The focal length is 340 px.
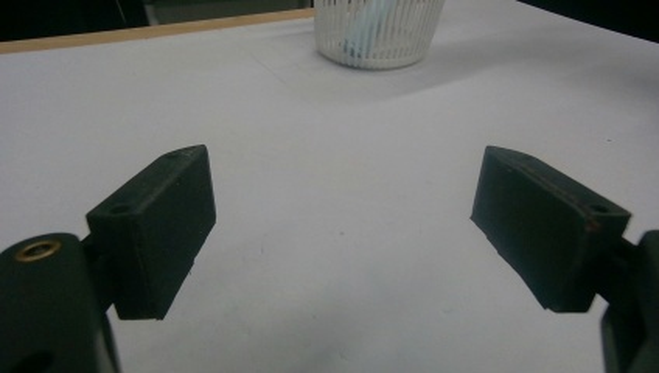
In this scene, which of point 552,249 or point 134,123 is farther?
point 134,123

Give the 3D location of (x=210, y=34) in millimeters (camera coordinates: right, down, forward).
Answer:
(-136, -173, 383)

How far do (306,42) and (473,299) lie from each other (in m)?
0.33

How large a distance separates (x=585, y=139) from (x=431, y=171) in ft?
0.49

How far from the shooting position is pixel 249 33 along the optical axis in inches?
15.52

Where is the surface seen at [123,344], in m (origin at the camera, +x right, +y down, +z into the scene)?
(-0.080, 0.061, 0.130)

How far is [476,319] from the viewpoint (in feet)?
0.49

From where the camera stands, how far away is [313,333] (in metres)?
0.14

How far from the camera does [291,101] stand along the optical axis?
281 mm

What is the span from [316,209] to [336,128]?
8.6 cm

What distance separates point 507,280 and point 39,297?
6.97 inches

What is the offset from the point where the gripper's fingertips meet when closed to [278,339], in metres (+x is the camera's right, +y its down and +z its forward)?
(-0.025, 0.067, 0.029)

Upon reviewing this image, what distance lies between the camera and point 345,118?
10.48 inches

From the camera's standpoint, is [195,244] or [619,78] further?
[619,78]

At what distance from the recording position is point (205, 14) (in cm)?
152.2

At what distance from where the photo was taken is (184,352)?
0.13m

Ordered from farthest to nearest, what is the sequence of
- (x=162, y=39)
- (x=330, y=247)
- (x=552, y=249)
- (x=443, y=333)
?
(x=162, y=39), (x=330, y=247), (x=443, y=333), (x=552, y=249)

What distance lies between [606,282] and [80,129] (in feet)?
0.93

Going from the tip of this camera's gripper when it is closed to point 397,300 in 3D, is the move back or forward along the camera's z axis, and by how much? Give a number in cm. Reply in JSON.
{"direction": "forward", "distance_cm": 4.5}

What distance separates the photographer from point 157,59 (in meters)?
0.32

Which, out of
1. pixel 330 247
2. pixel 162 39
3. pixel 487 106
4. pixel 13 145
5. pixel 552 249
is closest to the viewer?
pixel 552 249

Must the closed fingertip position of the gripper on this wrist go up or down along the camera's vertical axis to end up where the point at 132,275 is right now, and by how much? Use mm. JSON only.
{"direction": "down", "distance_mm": 24}

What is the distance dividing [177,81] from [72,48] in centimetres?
13.0

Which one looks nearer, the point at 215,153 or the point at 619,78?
the point at 215,153

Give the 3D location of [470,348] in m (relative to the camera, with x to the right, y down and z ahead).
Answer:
(0.058, 0.067, 0.139)

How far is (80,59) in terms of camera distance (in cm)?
30.8

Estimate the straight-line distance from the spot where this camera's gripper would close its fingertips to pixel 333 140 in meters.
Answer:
0.14
